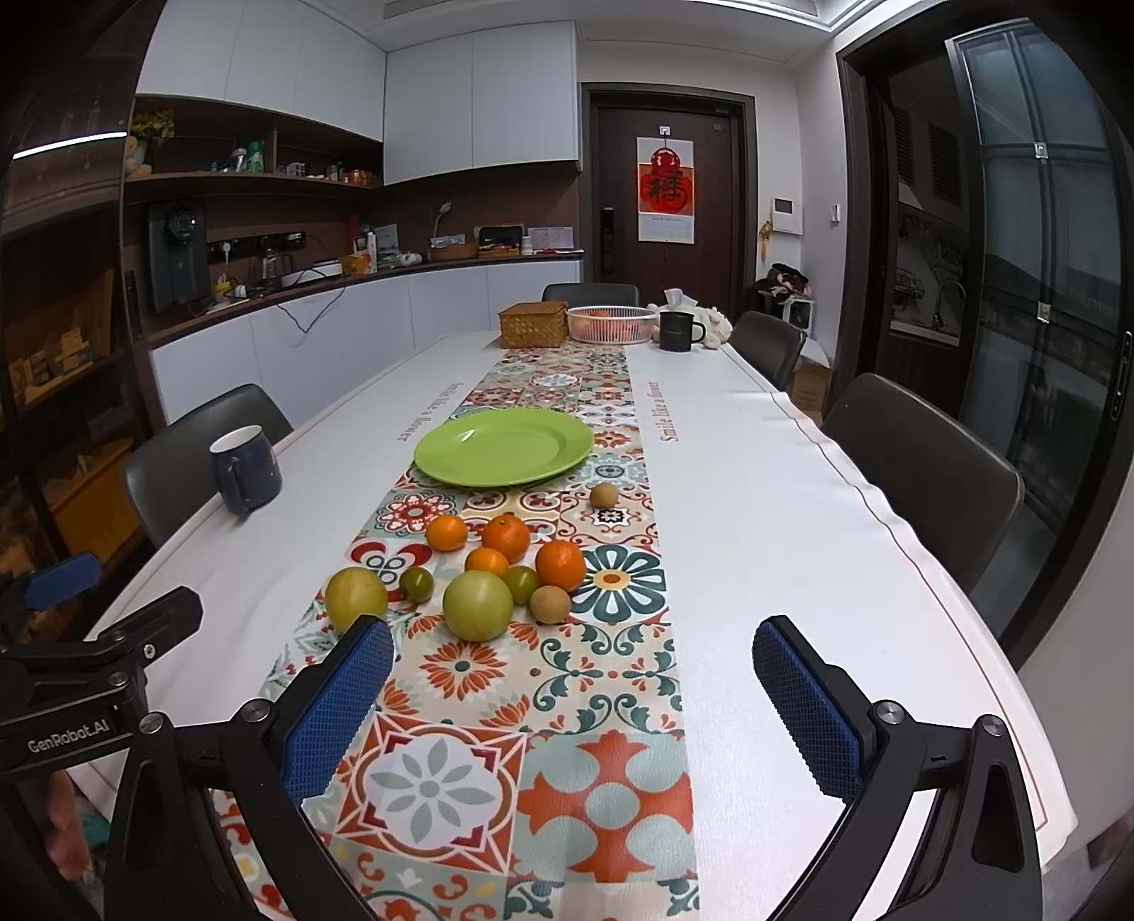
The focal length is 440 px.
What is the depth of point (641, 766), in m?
0.205
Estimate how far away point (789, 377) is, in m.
0.818
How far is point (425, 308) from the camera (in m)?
2.070
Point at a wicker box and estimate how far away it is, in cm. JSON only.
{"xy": [537, 324], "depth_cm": 106.3}
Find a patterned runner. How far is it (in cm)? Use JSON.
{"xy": [514, 778], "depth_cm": 20.0}
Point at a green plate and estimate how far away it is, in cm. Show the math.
Pixel: (517, 445)
Edges: (414, 456), (592, 437)
Size in the image = sqrt((592 - 414)**2 + (456 - 437)**2) = 179 px
Physical size ~ 21.8 cm
Distance from the camera = focal length * physical size / size in the image = 440 * 21.8 / 179 = 53.6 cm
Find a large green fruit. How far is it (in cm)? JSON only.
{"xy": [478, 599], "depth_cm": 27.5}
